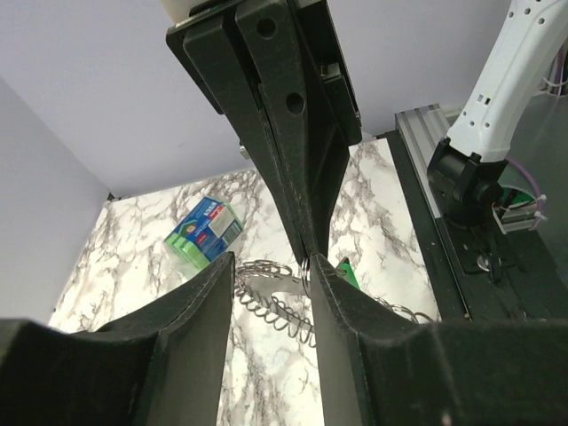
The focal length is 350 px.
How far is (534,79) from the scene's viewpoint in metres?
0.377

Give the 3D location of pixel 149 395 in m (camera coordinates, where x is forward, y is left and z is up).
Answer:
(0.060, 0.024, -0.031)

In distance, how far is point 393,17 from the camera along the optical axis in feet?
1.990

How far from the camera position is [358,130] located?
205 mm

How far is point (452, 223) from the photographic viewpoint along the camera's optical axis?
1.776ft

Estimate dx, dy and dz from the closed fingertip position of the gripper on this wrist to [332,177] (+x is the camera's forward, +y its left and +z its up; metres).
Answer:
(0.047, -0.032, 0.041)

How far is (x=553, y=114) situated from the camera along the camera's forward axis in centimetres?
63.1

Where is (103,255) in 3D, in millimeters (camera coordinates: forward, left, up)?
(761, 403, -84)

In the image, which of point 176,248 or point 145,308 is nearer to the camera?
point 145,308

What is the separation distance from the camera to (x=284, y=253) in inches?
24.31

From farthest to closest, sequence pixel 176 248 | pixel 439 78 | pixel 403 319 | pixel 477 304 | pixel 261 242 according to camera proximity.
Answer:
pixel 439 78 → pixel 261 242 → pixel 176 248 → pixel 477 304 → pixel 403 319

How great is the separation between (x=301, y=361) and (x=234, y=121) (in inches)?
16.04

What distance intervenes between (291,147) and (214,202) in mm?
498

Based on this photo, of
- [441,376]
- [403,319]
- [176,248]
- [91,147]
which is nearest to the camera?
[441,376]

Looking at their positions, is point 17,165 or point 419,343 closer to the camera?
point 419,343

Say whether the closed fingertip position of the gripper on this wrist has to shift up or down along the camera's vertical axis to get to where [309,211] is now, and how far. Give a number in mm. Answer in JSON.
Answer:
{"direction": "up", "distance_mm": 21}

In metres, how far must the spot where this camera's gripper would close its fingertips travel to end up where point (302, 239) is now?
0.027

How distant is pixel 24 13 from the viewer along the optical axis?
59.8 cm

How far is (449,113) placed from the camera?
722 millimetres

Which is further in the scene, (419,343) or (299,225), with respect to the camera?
(299,225)

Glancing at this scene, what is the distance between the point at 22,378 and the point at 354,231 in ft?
1.925

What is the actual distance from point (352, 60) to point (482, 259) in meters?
0.429

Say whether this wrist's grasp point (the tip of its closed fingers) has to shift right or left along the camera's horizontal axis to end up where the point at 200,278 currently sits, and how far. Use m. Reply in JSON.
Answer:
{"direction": "left", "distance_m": 0.021}

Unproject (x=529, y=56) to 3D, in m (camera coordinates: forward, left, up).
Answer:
(0.357, -0.253, 0.167)

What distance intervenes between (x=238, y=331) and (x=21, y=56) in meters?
0.653

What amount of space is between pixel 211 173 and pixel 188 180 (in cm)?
6.8

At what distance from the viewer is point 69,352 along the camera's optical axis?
41 mm
